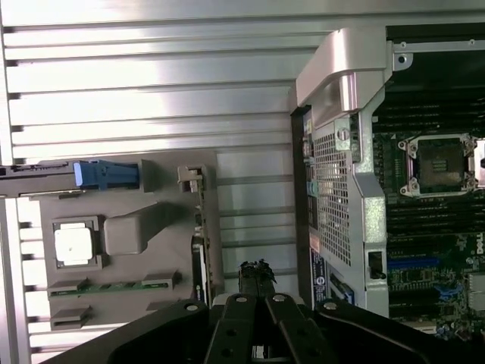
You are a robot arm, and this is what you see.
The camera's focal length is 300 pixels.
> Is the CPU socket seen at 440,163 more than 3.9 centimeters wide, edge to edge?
yes
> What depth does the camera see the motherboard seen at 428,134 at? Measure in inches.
14.1 inches
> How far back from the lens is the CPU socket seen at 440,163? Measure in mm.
359 millimeters
